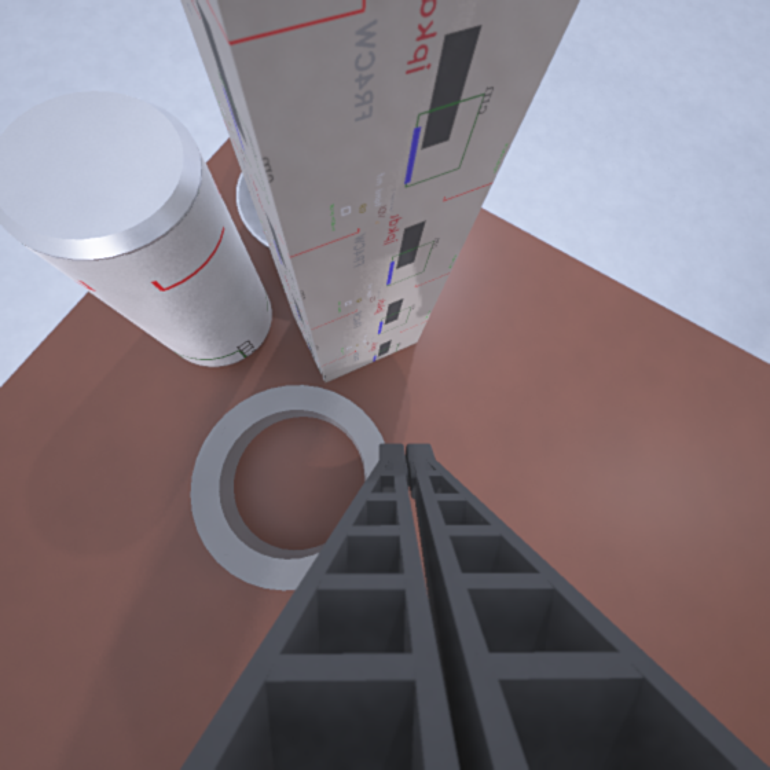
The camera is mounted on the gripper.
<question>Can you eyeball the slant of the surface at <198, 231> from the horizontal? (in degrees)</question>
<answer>90</answer>
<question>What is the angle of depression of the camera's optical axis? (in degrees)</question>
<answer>75</answer>
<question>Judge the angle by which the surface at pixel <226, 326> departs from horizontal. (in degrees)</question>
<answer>90</answer>
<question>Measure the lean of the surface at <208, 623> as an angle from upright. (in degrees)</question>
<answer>90</answer>
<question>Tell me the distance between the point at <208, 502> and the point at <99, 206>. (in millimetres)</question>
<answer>136</answer>
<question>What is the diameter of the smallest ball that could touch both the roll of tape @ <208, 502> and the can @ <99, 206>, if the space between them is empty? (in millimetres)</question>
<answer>30</answer>
